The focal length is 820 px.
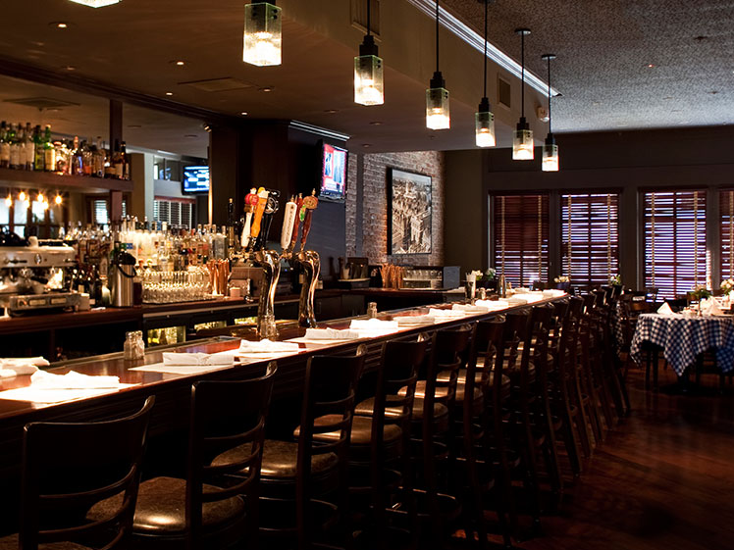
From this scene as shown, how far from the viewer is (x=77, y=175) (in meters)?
6.26

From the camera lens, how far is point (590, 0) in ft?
21.9

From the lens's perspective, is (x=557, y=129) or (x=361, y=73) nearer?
(x=361, y=73)

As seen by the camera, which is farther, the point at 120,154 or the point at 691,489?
the point at 120,154

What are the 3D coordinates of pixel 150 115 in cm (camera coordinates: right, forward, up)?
(-203, 760, 150)

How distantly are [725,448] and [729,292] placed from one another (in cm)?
521

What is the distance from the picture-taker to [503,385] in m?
4.69

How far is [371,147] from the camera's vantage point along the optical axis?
10822 millimetres

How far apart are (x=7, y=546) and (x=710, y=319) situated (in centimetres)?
866

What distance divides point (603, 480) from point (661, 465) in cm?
69

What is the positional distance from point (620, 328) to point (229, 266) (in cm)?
554

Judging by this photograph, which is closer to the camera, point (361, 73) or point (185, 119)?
point (361, 73)

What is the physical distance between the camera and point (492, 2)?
6725 mm

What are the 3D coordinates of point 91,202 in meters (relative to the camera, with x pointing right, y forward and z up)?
(-3.61, 10.60, 0.95)

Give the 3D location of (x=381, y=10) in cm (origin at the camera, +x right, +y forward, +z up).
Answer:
(11, 631, 203)

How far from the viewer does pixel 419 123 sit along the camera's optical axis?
348 inches

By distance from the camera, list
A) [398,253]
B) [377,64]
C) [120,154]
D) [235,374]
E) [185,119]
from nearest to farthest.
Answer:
[235,374], [377,64], [120,154], [185,119], [398,253]

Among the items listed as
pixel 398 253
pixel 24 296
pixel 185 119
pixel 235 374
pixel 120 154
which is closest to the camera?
pixel 235 374

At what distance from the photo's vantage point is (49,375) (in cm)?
265

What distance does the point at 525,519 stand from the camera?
4.84 meters

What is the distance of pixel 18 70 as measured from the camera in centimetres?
572

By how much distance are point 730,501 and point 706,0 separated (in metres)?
3.89

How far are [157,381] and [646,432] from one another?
18.3 ft
